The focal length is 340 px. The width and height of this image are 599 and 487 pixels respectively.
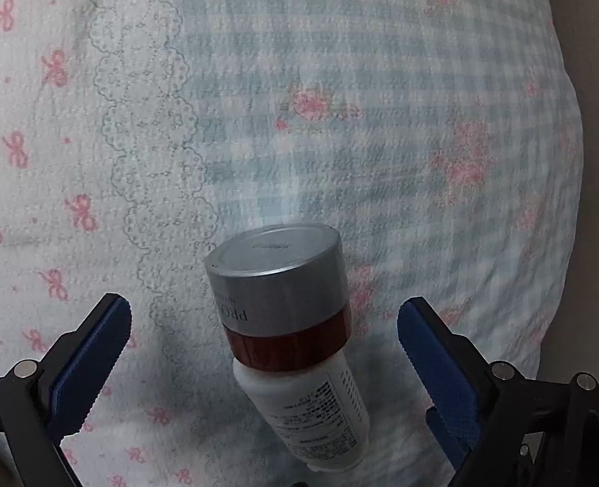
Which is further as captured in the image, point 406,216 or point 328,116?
point 406,216

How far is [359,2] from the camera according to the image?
0.130 m

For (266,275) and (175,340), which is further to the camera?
(175,340)

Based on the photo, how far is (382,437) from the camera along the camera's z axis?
22.4 centimetres

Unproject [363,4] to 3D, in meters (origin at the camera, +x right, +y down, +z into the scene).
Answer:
(0.033, -0.111, 0.131)

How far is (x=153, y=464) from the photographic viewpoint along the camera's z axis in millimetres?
169

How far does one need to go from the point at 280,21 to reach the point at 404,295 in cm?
15.6

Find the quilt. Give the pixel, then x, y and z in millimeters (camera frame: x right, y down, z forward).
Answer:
(321, 87), at (11, -67, 137)

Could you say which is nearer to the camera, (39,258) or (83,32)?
(83,32)

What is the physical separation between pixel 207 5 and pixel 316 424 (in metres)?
0.186

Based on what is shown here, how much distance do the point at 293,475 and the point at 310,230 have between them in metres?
0.187

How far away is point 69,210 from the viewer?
0.381 feet

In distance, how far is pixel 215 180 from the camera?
0.444 feet

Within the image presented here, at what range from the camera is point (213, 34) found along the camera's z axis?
4.54 inches

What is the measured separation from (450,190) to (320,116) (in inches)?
3.47

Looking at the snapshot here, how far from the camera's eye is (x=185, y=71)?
4.59 inches

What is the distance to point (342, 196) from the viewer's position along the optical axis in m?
0.156

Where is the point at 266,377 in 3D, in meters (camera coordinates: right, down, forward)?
(-0.012, 0.054, 0.131)
